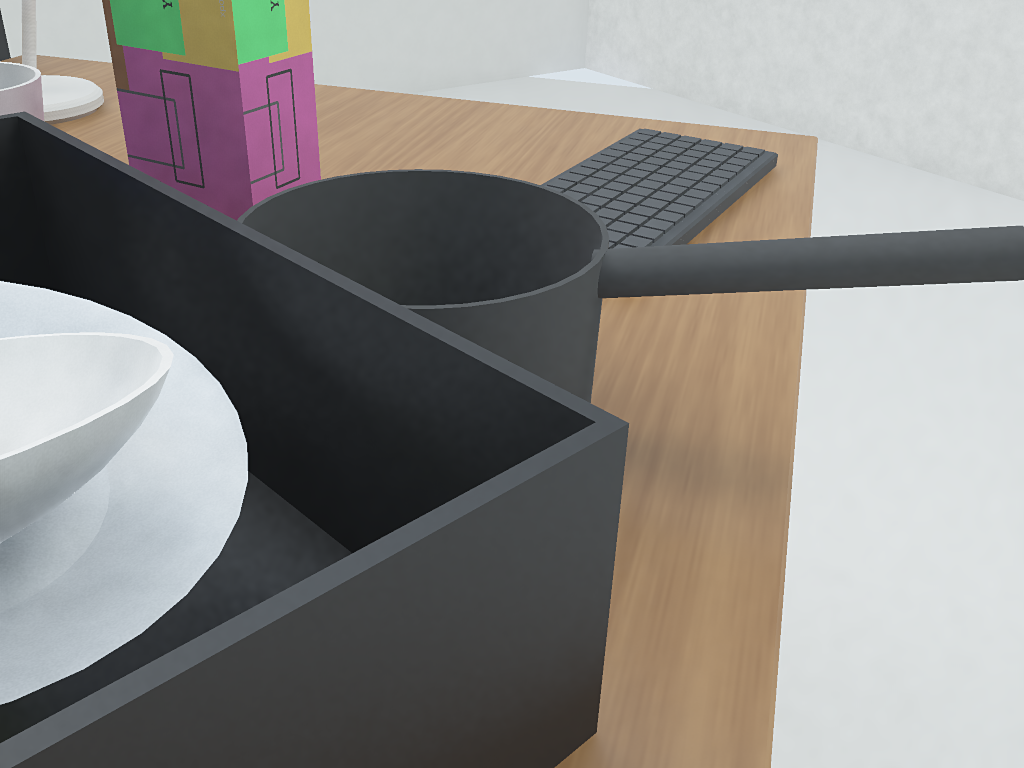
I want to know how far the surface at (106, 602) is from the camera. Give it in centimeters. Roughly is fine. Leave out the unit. 28
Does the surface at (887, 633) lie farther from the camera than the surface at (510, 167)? yes
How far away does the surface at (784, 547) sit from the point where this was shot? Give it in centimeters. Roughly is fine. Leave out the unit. 41
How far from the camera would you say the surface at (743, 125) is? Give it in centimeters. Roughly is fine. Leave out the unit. 422
